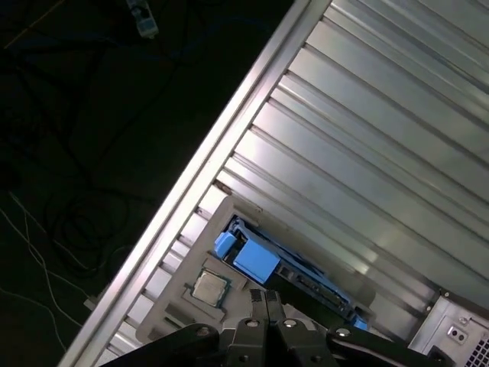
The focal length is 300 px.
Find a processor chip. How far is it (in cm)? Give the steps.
Pixel: (209, 287)
Edge pixels: (196, 281), (224, 295)
Apparent size = √((224 − 196)² + (295 − 281)²) = 31 px
True size ≈ 3.6 cm
Depth = focal length × true size ÷ apparent size = 300 × 3.6 ÷ 31 = 34.8 cm
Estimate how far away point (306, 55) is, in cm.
36.8
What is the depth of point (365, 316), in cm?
32.7
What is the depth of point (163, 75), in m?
1.180
